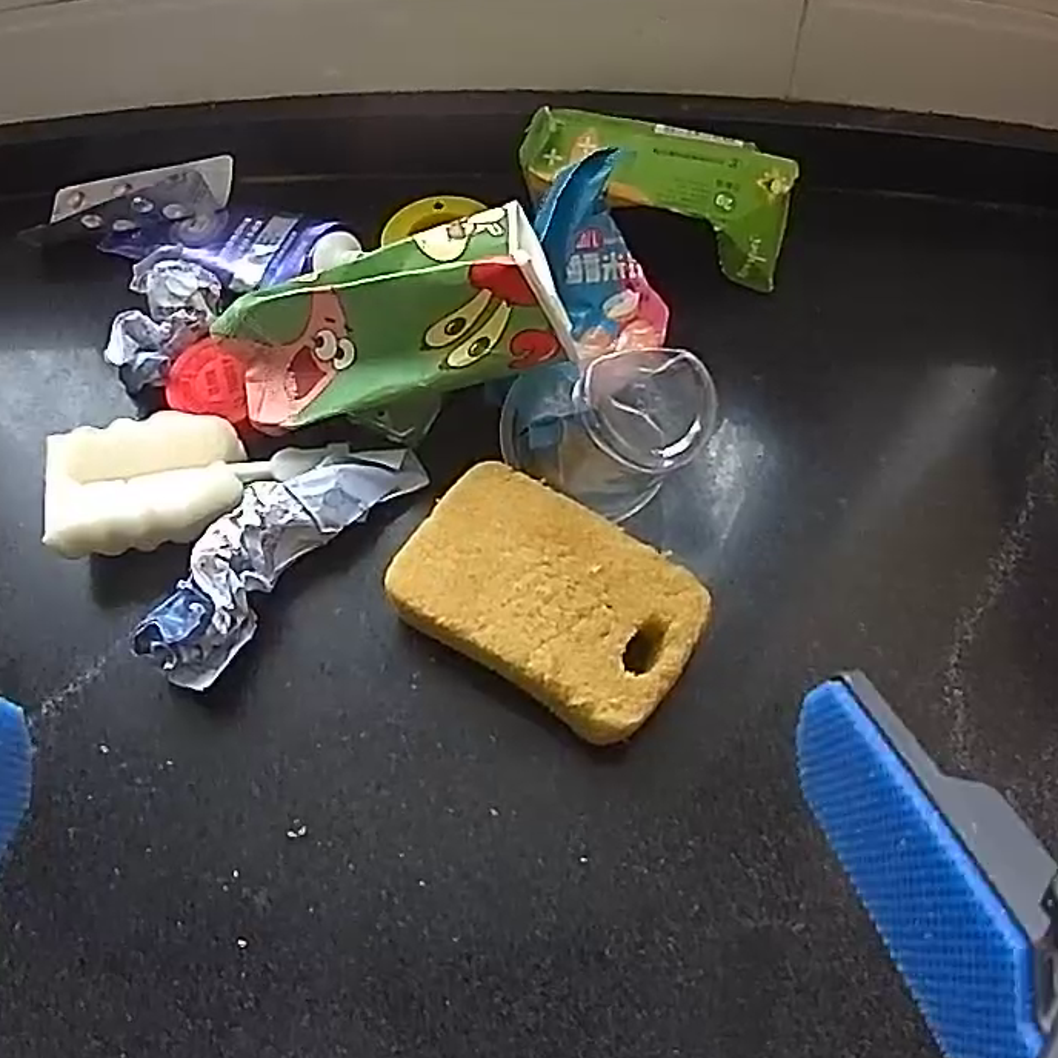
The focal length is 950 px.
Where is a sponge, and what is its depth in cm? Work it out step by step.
Location: (517, 578)
Edges: (428, 517), (674, 680)
Size in the image = √((674 - 428)² + (680 - 517)²) = 295 px
True size ≈ 10.1 cm
Depth = focal length · true size / size in the image = 950 · 10.1 / 295 = 32.5 cm
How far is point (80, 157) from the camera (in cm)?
47.5
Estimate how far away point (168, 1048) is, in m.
0.26
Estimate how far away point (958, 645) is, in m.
0.31
